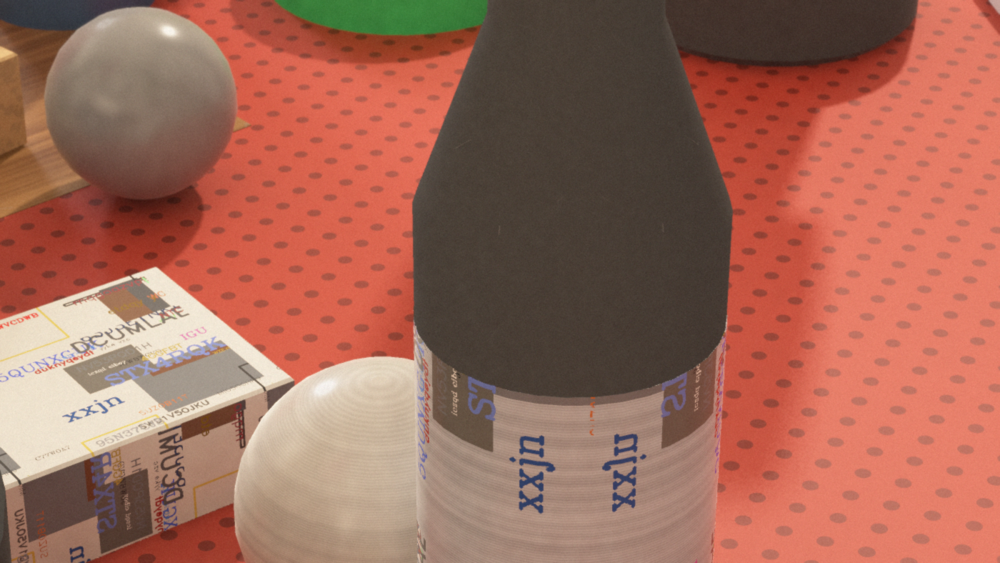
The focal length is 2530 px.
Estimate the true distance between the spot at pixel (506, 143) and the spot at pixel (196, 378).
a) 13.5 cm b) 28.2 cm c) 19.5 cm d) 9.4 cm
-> c
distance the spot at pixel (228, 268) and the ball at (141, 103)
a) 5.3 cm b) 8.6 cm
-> a
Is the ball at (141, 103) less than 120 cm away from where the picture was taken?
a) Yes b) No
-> a
